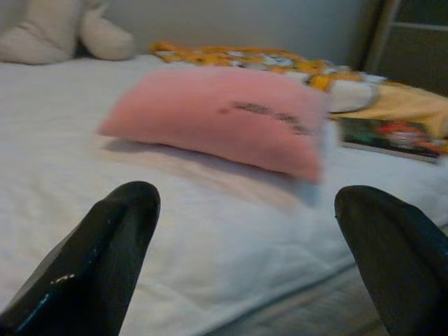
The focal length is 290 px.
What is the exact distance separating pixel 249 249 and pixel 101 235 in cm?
32.1

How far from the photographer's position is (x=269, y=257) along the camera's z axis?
37.2cm

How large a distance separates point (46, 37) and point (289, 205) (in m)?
1.030

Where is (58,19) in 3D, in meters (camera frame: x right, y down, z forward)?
(-0.575, -0.518, 0.968)

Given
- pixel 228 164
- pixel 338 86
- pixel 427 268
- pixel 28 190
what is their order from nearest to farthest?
pixel 427 268
pixel 28 190
pixel 228 164
pixel 338 86

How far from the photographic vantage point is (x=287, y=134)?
40.8cm

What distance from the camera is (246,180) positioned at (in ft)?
1.518

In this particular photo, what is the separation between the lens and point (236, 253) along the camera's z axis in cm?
36.0

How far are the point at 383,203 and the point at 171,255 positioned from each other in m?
0.298

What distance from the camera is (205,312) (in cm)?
32.2

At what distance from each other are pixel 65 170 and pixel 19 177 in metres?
0.060

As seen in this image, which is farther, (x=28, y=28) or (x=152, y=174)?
(x=28, y=28)

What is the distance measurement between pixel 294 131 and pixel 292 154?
0.109ft

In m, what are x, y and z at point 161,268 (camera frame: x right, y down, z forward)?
(-0.074, 0.114, 0.330)

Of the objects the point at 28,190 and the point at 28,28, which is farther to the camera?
the point at 28,28

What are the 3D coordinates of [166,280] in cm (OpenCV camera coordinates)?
(-6.8, 12.6, 32.4)

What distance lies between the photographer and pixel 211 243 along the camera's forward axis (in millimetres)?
361

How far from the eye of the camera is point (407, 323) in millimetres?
67

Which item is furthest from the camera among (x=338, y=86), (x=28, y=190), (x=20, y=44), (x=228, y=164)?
(x=20, y=44)

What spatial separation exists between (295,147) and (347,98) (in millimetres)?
401

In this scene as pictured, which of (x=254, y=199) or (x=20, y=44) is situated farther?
(x=20, y=44)

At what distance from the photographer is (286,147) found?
410 mm

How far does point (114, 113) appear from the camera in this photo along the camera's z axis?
1.640 ft
